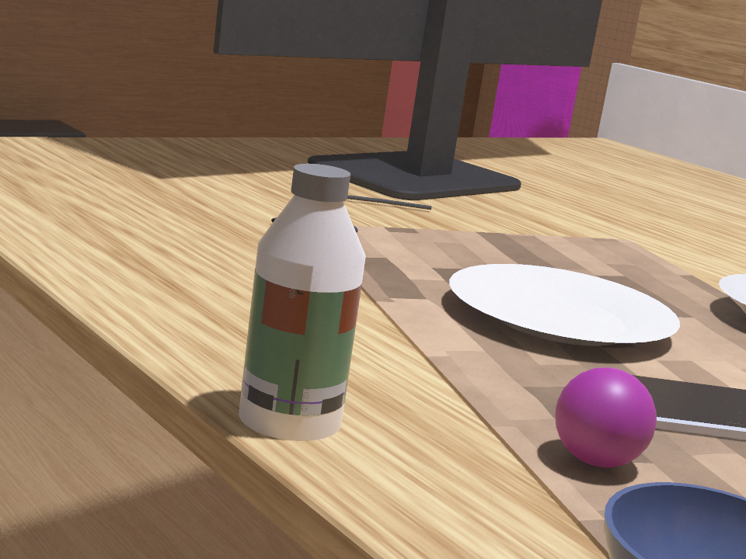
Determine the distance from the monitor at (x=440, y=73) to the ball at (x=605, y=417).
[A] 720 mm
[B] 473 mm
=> [A] 720 mm
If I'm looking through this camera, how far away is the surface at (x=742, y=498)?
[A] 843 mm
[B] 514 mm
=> [B] 514 mm
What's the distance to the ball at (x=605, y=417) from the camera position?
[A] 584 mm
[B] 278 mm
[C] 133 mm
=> [A] 584 mm
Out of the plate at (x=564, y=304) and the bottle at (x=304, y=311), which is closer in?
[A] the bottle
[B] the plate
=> [A] the bottle
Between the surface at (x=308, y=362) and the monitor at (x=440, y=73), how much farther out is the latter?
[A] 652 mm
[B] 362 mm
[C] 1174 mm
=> [A] 652 mm
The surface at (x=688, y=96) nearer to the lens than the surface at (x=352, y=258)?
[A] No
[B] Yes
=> [A] No
